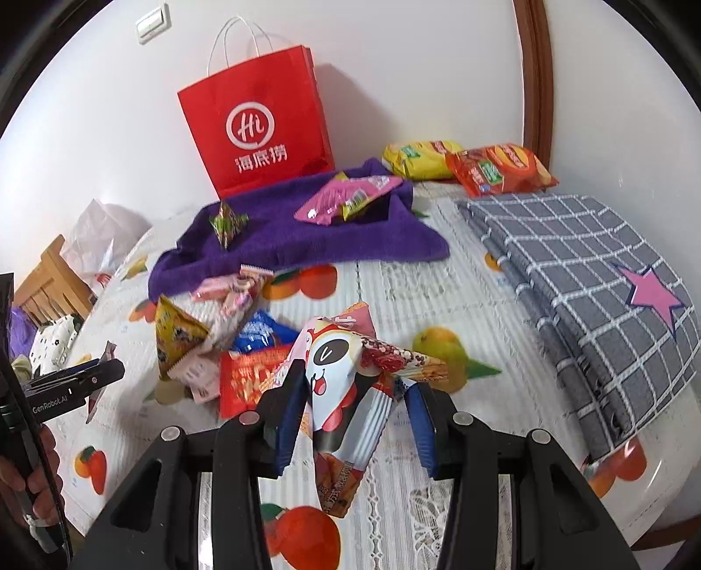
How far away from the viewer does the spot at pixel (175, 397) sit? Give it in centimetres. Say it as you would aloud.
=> twenty centimetres
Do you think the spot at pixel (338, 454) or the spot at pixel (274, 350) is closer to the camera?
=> the spot at pixel (338, 454)
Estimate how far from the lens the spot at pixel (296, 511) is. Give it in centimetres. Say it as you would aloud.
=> thirteen centimetres
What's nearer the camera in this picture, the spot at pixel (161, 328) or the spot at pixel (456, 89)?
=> the spot at pixel (161, 328)
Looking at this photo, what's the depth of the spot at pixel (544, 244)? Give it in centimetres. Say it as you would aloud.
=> twenty-three centimetres
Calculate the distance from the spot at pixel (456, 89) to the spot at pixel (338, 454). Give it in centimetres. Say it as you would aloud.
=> sixty-four centimetres
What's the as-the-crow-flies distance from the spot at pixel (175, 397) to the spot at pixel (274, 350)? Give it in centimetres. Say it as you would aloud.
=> twelve centimetres
